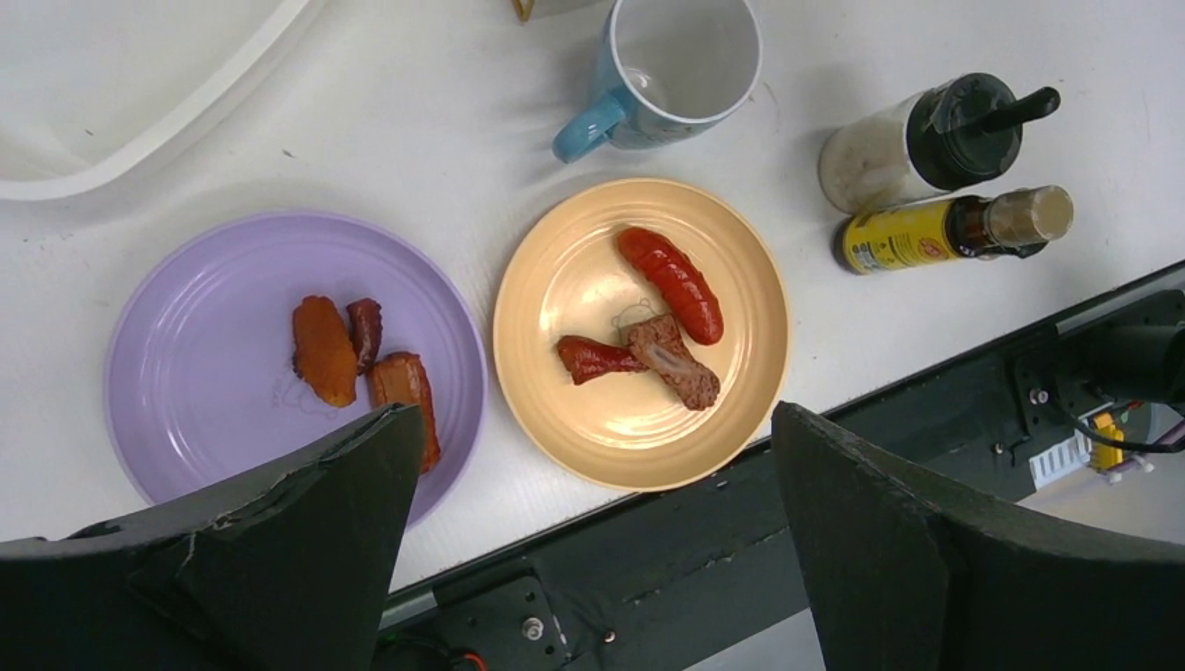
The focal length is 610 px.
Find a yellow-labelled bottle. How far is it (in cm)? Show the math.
Pixel: (969, 227)
Edges: (950, 200), (957, 258)
Size in the image = √((957 − 950)² + (258 − 200)²) = 58 px
Real size ≈ 3.4 cm
Distance from the camera = focal length × real size ÷ size in the image = 610 × 3.4 ÷ 58 = 35.8 cm
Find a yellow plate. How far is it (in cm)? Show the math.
Pixel: (615, 427)
Edges: (641, 179), (641, 489)
Size in the image = 489 − 179 = 310 px
Real size ≈ 19.9 cm
Distance from the camera = focal length × real size ÷ size in the image = 610 × 19.9 ÷ 310 = 39.2 cm
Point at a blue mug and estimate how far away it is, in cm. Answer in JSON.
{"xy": [681, 45], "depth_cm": 35.5}
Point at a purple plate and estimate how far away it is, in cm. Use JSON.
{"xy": [211, 406], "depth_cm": 34.2}
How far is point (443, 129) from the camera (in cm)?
37.4
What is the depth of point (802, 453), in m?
0.126
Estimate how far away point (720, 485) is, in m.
0.435
